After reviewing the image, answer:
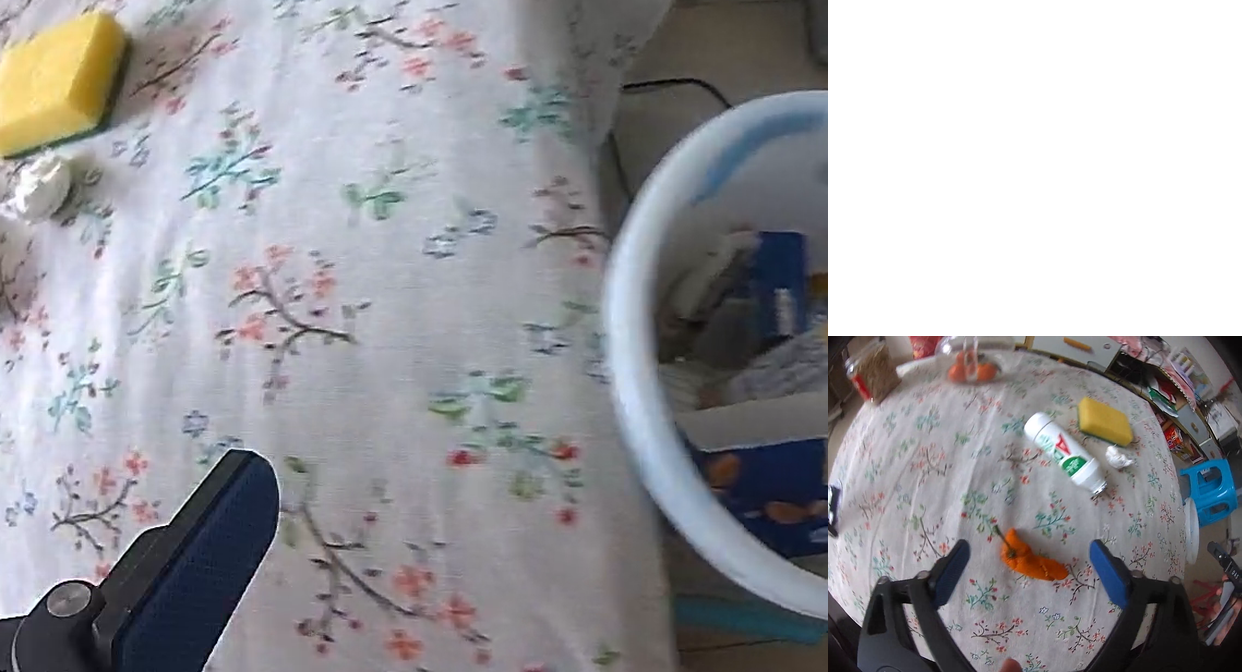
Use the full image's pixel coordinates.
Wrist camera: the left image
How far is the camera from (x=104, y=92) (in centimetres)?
28.8

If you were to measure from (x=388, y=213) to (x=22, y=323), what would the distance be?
18.7cm

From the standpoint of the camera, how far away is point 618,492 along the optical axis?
182 mm

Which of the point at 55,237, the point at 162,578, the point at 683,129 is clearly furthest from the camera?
the point at 683,129

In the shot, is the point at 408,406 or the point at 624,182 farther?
the point at 624,182

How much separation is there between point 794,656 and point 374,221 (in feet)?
1.43

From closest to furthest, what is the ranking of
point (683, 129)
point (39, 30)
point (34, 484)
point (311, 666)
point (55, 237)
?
point (311, 666), point (34, 484), point (55, 237), point (39, 30), point (683, 129)

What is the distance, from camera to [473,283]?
211mm

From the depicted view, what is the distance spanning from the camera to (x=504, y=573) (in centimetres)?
18.1

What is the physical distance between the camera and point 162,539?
90 mm

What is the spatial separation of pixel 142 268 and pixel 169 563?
19.8 cm

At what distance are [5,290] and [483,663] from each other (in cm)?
27.1

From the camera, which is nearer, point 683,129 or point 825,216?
point 825,216

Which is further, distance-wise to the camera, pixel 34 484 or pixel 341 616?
pixel 34 484

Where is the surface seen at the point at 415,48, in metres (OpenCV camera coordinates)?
(-0.002, -0.112, 0.247)

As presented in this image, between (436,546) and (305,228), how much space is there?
11.9 cm

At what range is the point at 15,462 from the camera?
0.26 m

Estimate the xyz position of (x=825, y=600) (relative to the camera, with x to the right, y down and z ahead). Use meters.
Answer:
(0.111, 0.079, 0.154)

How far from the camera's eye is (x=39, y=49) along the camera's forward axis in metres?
0.29

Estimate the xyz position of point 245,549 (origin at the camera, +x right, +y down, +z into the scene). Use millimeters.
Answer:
(-29, 35, 105)

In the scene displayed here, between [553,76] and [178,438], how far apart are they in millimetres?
190

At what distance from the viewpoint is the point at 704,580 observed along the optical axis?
33.0 cm

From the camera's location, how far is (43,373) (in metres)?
0.26
